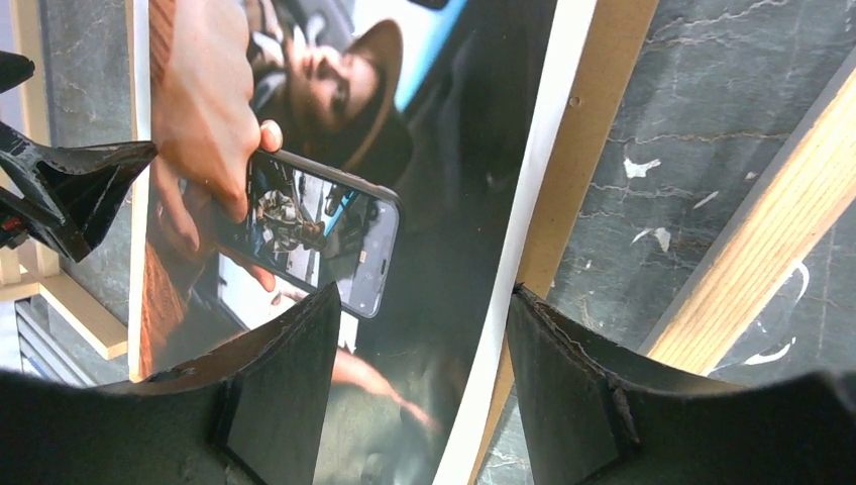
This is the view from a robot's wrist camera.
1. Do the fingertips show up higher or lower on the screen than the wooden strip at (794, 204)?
lower
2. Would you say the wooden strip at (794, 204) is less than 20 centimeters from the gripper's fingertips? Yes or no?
yes
